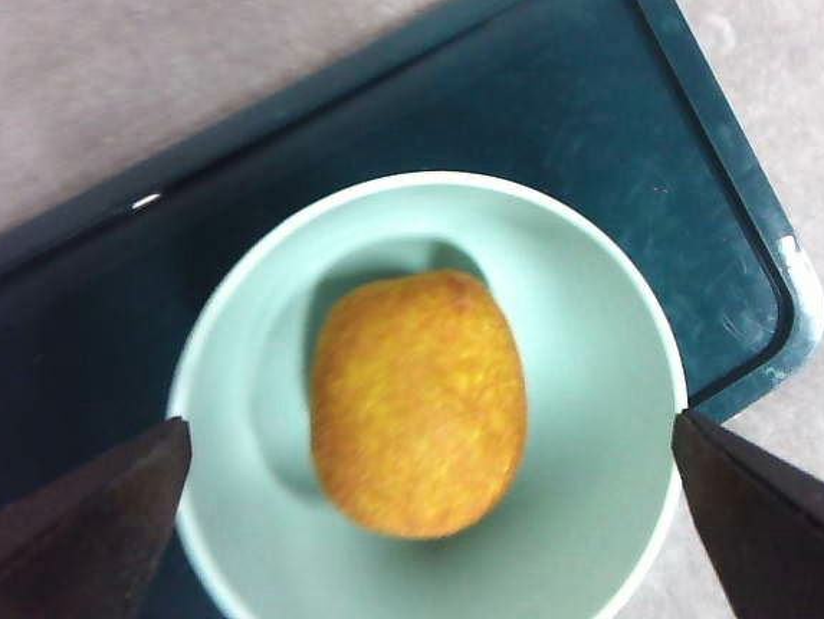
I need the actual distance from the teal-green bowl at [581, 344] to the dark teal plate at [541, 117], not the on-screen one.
About 7.8 centimeters.

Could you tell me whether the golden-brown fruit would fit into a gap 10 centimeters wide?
Yes.

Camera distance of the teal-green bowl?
About 18.7 centimeters.

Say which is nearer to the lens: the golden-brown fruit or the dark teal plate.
The golden-brown fruit.

